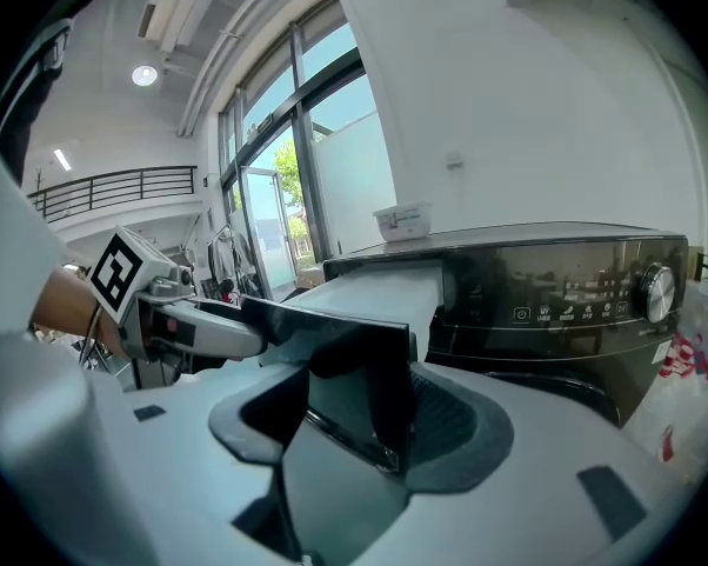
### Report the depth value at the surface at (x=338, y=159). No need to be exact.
5 ft

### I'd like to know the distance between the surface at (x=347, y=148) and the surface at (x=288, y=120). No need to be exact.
3 ft

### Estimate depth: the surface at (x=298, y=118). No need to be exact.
5 ft

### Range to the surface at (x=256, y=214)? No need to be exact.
9 ft

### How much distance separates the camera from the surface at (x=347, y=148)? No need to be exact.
5 ft

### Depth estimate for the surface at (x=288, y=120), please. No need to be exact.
5 ft

